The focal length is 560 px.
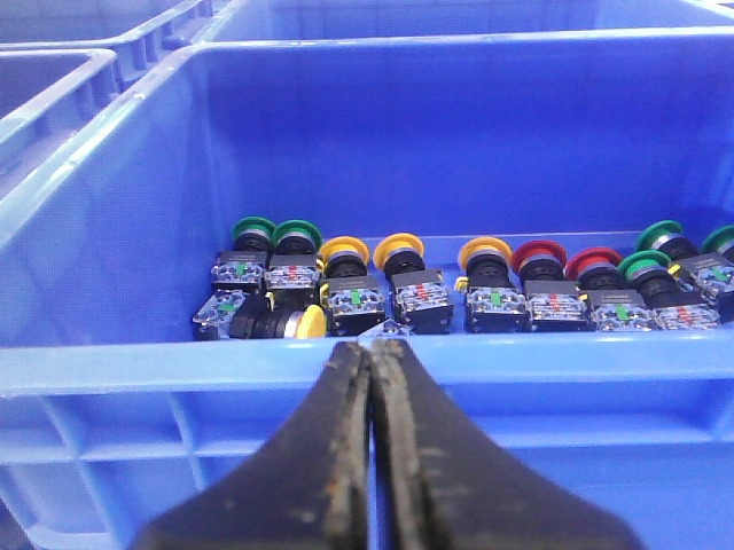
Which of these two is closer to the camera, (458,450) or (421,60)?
(458,450)

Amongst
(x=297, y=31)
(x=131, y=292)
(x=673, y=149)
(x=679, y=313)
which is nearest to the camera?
(x=131, y=292)

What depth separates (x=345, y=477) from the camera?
0.240 feet

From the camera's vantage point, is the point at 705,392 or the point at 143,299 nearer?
the point at 705,392

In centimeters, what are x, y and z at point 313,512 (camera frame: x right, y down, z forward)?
(-0.6, 2.9, 6.3)

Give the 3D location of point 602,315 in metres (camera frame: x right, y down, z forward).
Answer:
(0.145, 0.041, 0.350)

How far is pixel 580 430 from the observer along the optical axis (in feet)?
0.488

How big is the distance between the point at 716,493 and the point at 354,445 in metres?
0.144

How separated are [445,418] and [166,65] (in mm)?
326

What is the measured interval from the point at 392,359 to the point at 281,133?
32.6cm

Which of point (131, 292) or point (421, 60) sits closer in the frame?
point (131, 292)

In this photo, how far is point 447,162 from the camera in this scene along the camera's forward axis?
0.437m

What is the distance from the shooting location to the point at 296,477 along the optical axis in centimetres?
7.2

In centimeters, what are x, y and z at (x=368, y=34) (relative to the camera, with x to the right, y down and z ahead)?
(0.1, -26.2, 68.9)

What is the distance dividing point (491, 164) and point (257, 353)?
1.118ft

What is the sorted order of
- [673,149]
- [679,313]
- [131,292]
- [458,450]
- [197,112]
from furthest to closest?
[673,149]
[197,112]
[679,313]
[131,292]
[458,450]

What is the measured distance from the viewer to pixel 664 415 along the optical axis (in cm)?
15.0

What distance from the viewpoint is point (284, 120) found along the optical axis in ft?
1.360

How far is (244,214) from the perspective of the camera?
44.6 centimetres

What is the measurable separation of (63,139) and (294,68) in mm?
157

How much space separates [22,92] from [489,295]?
351 millimetres

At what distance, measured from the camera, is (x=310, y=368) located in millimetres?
133

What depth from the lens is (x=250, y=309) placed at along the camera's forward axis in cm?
35.2
